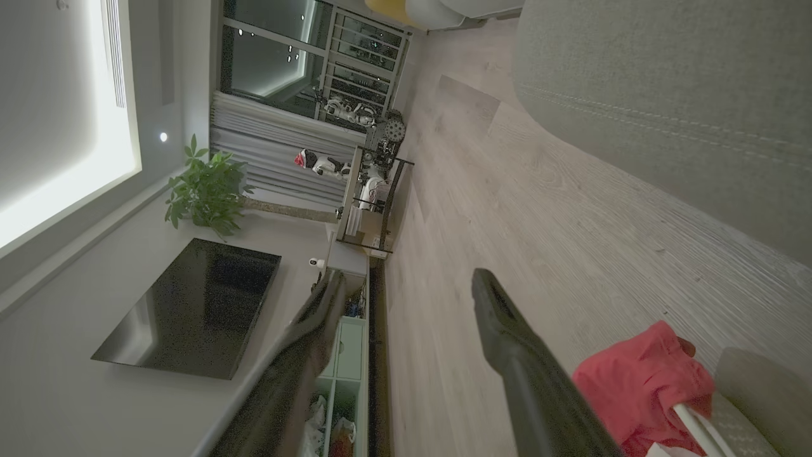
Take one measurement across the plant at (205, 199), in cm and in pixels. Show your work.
True size ≈ 69.3 cm
Endpoints: (196, 225), (223, 154)
Size in the image = √((223 − 196)² + (225 − 154)²) = 76 px
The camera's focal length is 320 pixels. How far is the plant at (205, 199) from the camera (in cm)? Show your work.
Depth = focal length × true size / size in the image = 320 × 69.3 / 76 = 291.8 cm
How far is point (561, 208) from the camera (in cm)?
77.2
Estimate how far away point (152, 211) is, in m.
2.967
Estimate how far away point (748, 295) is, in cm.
39.1
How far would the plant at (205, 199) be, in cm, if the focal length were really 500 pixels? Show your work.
Depth = focal length × true size / size in the image = 500 × 69.3 / 76 = 455.9 cm
